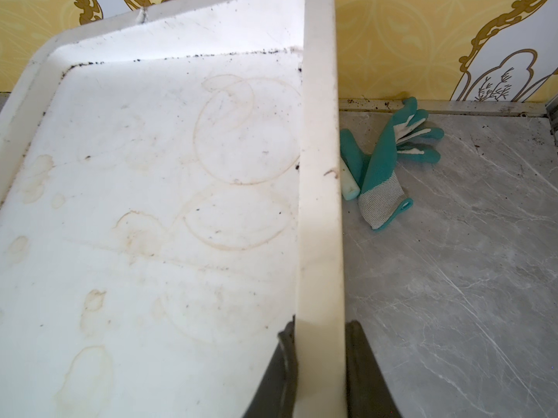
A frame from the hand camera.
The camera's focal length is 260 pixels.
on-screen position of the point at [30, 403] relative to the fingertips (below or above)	Below
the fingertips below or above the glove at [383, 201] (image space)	Below
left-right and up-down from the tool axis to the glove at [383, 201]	Right: 91 mm, down: 92 mm
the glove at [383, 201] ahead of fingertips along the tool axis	256 mm
